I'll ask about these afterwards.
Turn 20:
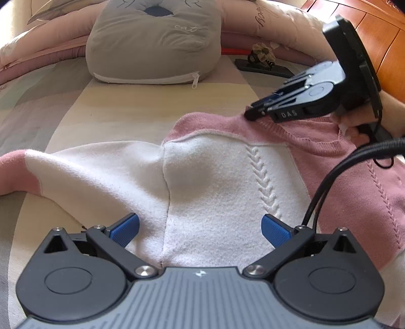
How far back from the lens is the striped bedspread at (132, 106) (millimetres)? 275
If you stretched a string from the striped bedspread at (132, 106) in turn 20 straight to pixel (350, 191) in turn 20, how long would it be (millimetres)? 353
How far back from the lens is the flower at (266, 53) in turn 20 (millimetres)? 395
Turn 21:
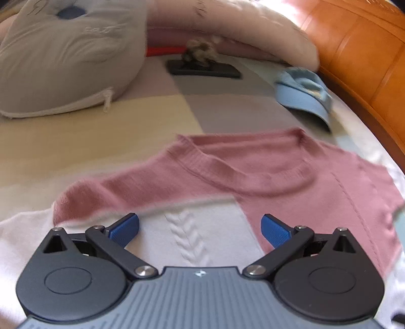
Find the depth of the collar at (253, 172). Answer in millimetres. 198
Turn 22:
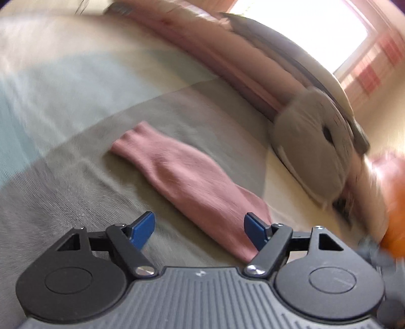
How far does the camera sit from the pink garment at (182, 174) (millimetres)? 185
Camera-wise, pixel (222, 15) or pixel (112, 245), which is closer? pixel (112, 245)
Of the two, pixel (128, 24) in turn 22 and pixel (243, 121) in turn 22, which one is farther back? pixel (128, 24) in turn 22
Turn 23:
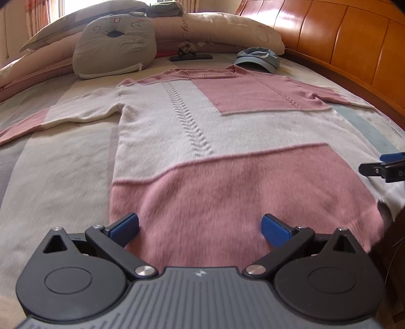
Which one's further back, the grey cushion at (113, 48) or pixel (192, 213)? grey cushion at (113, 48)
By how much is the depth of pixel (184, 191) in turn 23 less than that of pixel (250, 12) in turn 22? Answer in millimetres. 1505
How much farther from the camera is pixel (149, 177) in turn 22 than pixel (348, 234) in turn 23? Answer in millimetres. 102
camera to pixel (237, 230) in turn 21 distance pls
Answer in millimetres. 156
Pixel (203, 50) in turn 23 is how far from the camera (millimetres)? 771
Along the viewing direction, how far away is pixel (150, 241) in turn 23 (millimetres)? 135
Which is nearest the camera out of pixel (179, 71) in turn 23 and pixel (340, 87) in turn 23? pixel (179, 71) in turn 23
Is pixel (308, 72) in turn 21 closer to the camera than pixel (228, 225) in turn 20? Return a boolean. false
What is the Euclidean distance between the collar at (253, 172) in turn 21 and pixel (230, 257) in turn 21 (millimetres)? 95
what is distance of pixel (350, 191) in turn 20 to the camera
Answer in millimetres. 201
